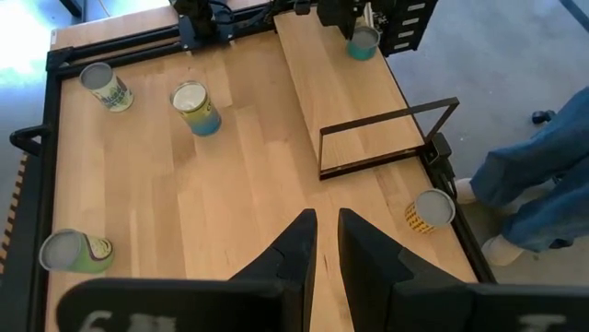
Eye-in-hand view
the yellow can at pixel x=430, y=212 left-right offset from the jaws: Right: 206 mm.
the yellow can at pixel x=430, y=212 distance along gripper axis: 334 mm.
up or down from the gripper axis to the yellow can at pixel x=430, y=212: Down.
